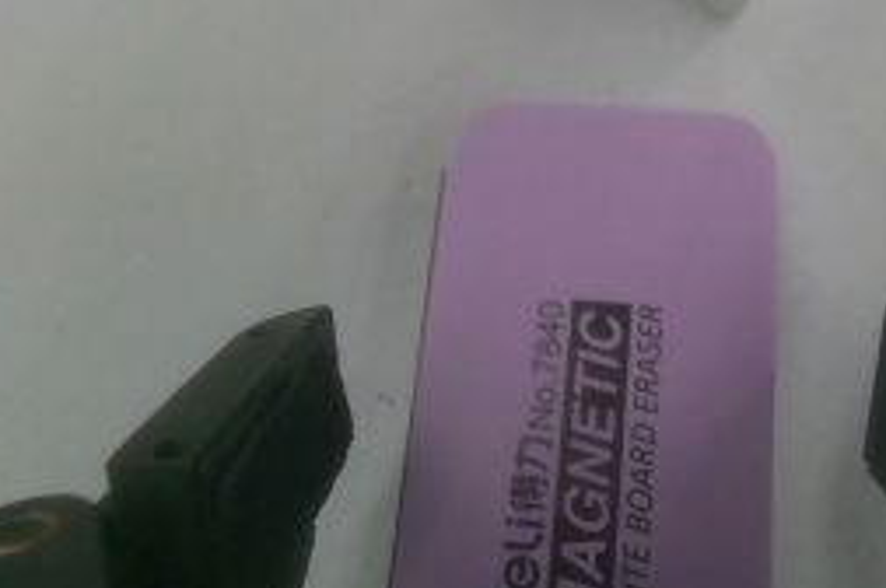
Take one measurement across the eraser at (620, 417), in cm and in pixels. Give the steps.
Actual size: about 5.1 cm
Edges: (416, 413), (773, 420)
Size in the image = sqrt((773 - 416)^2 + (420 - 413)^2) = 357 px
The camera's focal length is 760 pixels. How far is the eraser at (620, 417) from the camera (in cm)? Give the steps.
Depth = focal length * actual size / size in the image = 760 * 5.1 / 357 = 10.9 cm
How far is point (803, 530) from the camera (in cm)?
13.2
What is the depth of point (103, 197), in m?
0.156
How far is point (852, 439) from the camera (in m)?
0.135
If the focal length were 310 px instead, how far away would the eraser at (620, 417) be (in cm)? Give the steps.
Depth = focal length * actual size / size in the image = 310 * 5.1 / 357 = 4.4 cm
